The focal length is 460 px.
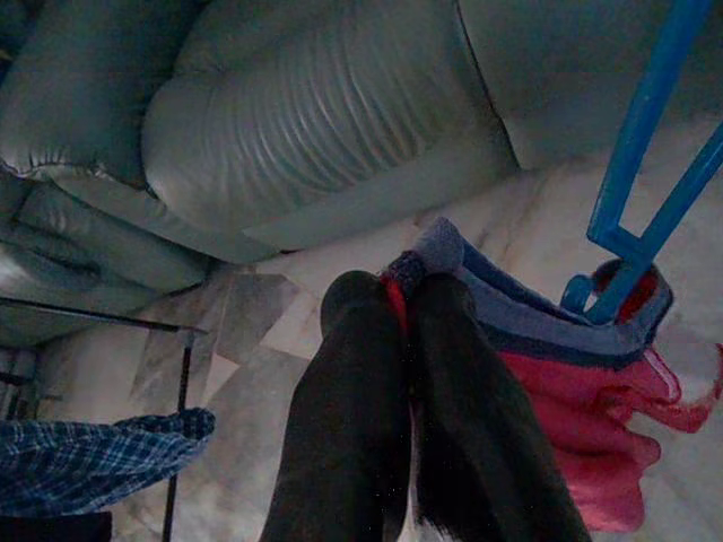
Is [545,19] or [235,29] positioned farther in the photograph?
[235,29]

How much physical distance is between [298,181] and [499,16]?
0.326m

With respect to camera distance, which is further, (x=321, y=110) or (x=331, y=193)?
(x=331, y=193)

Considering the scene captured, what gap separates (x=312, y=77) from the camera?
569 mm

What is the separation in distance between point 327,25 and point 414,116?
0.177m

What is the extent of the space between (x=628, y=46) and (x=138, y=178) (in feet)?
2.239

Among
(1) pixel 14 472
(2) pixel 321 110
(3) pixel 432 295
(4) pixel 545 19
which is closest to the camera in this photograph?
(3) pixel 432 295

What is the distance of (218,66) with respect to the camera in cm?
73.5

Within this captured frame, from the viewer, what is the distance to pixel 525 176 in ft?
2.596

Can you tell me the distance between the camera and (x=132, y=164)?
69.2 cm

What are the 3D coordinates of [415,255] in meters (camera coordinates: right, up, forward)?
(0.009, 0.004, 0.091)

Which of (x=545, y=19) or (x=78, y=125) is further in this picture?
(x=78, y=125)

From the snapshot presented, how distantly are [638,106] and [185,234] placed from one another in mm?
825

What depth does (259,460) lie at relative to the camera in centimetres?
85.0

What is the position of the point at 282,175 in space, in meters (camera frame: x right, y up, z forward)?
(-0.120, 0.140, 0.639)

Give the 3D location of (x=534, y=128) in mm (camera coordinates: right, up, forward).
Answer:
(227, 199, 612)

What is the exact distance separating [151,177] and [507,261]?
0.586 meters

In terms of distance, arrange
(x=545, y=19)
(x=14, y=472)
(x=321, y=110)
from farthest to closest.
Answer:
(x=321, y=110) > (x=545, y=19) > (x=14, y=472)

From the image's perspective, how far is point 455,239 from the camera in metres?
0.098

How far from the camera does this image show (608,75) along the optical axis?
1.704 feet

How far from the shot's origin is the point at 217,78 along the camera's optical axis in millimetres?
694

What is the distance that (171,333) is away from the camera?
109.1 centimetres

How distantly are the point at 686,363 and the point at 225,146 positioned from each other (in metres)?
0.681
